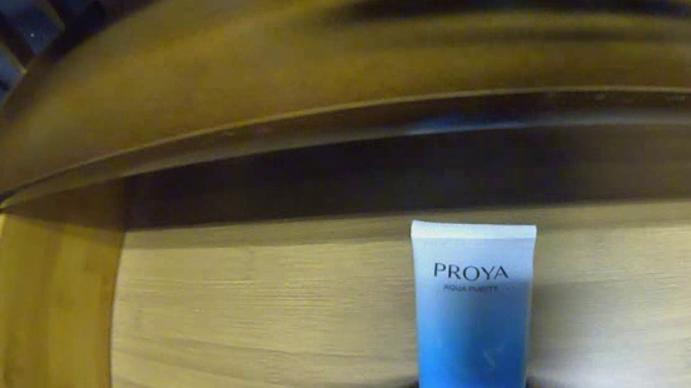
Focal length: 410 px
d(the point at (520, 217), the countertop at (465, 5)) (m) ... 0.121
farthest of the point at (407, 363) and the countertop at (465, 5) ... point at (407, 363)
nearer to lens (the point at (520, 217) / the point at (129, 304)) ... point at (520, 217)
farther from camera (the point at (597, 338) vs the point at (338, 125)) ... point at (597, 338)
farther one between the point at (612, 193) and the point at (145, 288) ... point at (145, 288)
